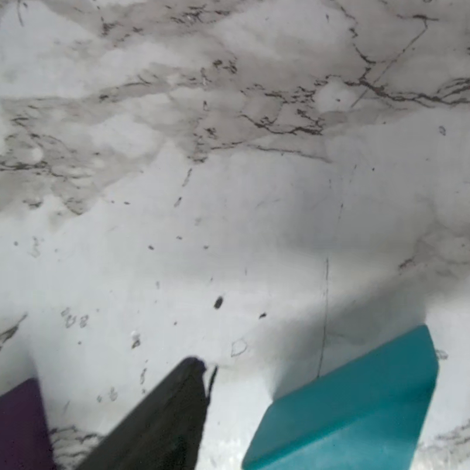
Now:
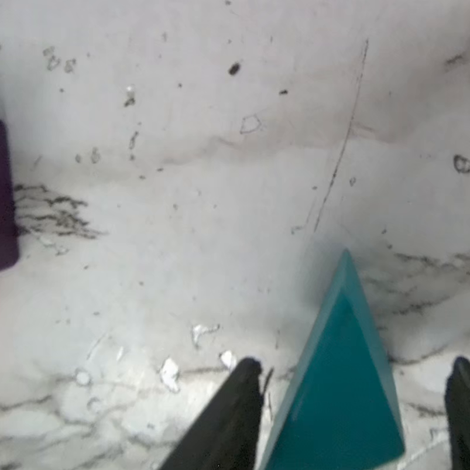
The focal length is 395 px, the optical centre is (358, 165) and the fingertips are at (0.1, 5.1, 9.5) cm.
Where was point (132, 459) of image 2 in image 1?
out of view
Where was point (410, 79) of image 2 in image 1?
[369, 287]
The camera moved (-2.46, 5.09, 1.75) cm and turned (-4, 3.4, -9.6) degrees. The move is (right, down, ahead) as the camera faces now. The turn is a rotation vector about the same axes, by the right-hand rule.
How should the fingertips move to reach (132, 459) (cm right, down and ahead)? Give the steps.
Match in image 1: out of view, so can't triangulate
Estimated depth ≈ 12.0 cm
Right of the camera ≈ -6.9 cm
Down from the camera ≈ 8.4 cm
Offset = (right, down, depth) - fingertips = (-6.9, 8.4, 12.0) - (0.1, 5.1, 9.5) = (-7.0, 3.3, 2.5) cm
Would closing now pinch that exact spot? no
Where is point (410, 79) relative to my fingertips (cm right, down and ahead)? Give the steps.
Match in image 1: (369, 287)
Lens distortion: small, but non-square pixels can throw off triangulation
Estimated depth ≈ 11.5 cm
Right of the camera ≈ 1.5 cm
Down from the camera ≈ -2.3 cm
Offset = (right, down, depth) - fingertips = (1.5, -2.3, 11.5) - (0.1, 5.1, 9.5) = (1.4, -7.4, 2.0) cm
Would closing now pinch that exact spot? no
